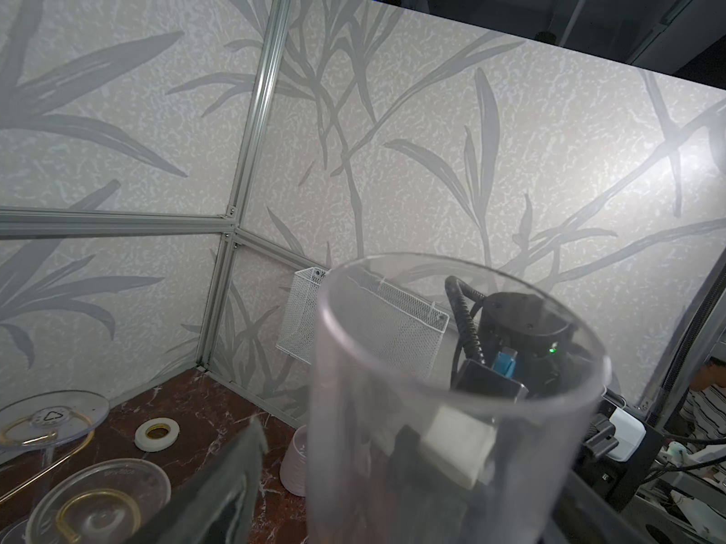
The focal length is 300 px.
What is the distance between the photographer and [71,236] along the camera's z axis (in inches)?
21.45

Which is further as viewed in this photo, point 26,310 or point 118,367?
point 118,367

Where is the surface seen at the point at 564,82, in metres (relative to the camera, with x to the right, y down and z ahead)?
(0.388, -0.341, 0.557)

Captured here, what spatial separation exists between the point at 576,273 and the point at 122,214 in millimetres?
874

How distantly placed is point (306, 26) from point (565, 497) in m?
0.900

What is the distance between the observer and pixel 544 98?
1.882 feet

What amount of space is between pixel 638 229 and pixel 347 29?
2.393 ft

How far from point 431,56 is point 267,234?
55.7 centimetres

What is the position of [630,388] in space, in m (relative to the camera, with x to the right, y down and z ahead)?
(0.549, 0.223, 0.585)

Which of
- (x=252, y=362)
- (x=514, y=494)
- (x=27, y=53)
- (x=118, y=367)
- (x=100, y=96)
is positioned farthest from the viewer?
(x=252, y=362)

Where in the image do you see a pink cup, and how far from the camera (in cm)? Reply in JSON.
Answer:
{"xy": [296, 463], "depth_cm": 62.0}

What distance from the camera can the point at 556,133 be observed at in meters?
0.576

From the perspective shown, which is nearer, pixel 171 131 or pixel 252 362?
pixel 171 131

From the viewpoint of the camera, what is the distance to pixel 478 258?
2.156ft

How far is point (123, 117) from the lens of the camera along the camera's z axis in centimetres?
54.6

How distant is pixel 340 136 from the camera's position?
73.0 centimetres

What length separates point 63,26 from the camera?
44.3 cm

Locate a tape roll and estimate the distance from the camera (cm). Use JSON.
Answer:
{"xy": [155, 434], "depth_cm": 65.5}

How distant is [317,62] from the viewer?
0.726 m
